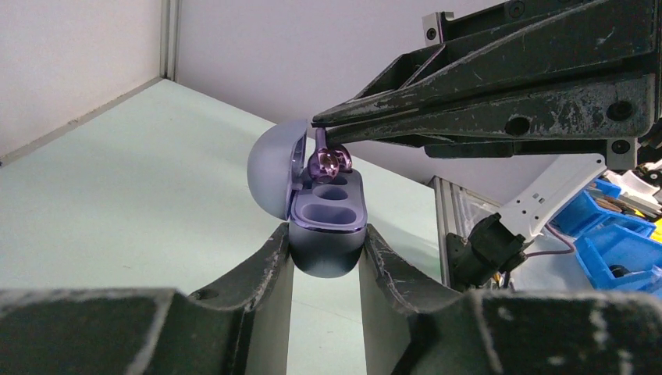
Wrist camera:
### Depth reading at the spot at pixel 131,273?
429 mm

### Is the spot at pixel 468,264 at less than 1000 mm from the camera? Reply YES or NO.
YES

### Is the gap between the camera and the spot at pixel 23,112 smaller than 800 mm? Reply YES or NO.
YES

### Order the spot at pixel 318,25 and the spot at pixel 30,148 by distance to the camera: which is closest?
the spot at pixel 30,148

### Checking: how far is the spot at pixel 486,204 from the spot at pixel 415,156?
223 mm

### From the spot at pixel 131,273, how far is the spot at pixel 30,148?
295 mm

